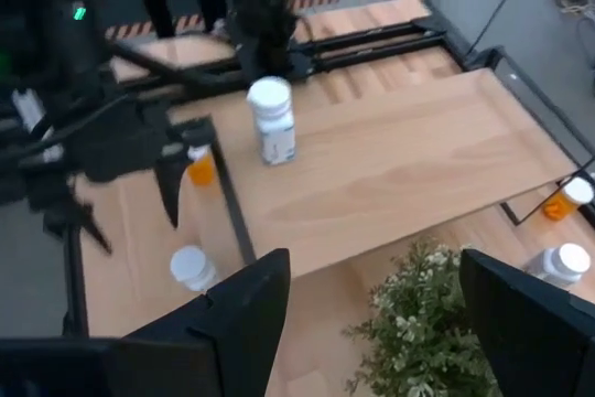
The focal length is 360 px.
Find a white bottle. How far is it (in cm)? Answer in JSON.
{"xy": [268, 94], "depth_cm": 34.3}
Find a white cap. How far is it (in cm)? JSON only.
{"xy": [580, 192], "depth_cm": 52.5}
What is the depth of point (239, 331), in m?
0.068
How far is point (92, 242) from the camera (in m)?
0.488
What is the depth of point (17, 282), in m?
1.222
